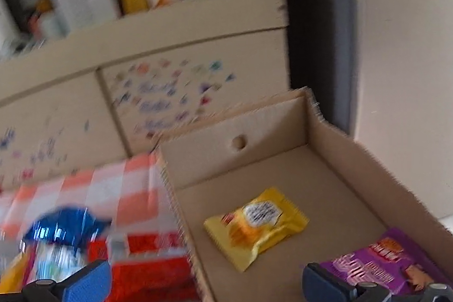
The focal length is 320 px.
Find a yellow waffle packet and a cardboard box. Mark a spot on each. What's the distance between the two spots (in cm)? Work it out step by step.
Yellow waffle packet: at (243, 233), depth ≈ 29.7 cm
Cardboard box: at (216, 162), depth ≈ 37.2 cm
Difference across the image ≈ 7.5 cm
Depth difference = 37.2 − 29.7 = 7.5 cm
Total distance = √(difference across the image² + depth difference²) = √(7.5² + 7.5²) = 10.6 cm
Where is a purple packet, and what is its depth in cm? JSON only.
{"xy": [394, 262], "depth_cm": 22.6}
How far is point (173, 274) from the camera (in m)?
0.28
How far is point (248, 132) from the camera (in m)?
0.36
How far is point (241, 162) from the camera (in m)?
0.38
